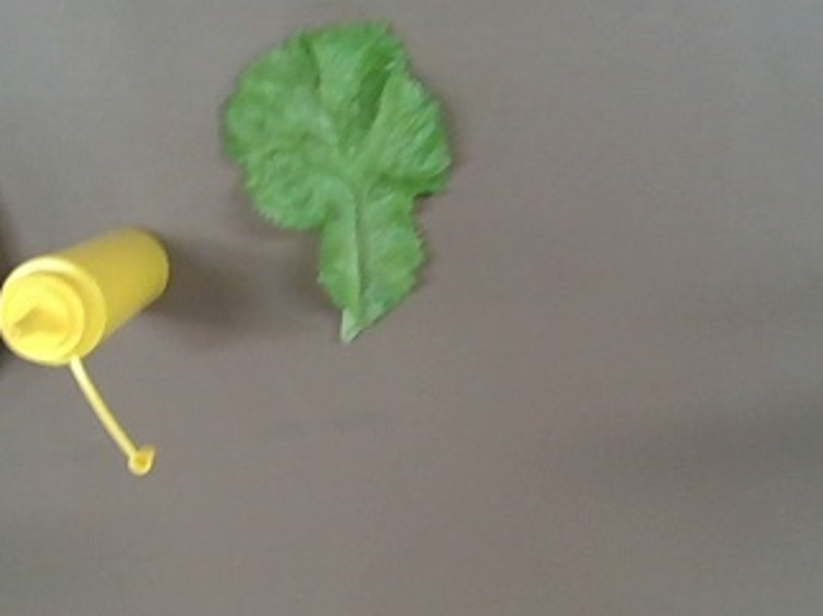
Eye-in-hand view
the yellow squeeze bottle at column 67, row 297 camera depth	436 millimetres.
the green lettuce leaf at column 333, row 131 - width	111 millimetres.
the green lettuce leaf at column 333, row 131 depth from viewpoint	541 millimetres.
